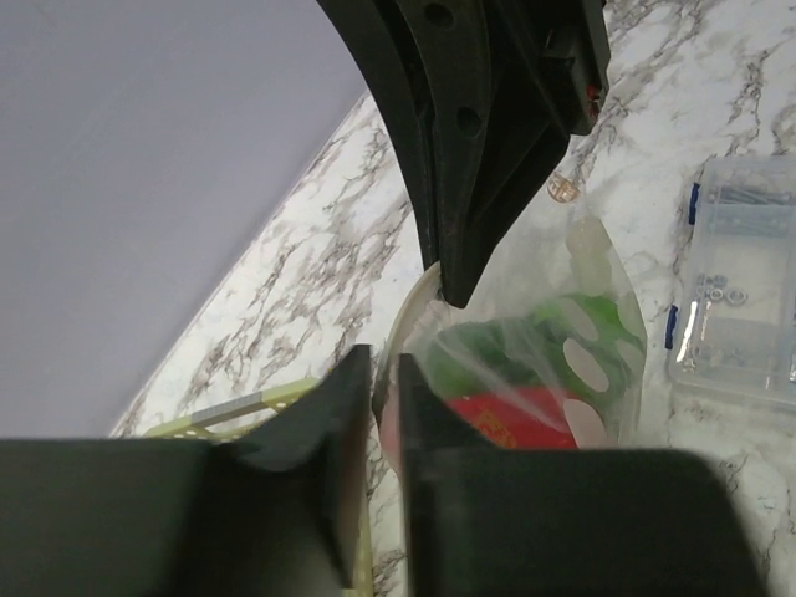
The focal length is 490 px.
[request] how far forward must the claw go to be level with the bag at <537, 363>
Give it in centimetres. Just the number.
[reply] 3.5
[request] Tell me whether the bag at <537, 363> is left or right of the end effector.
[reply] right
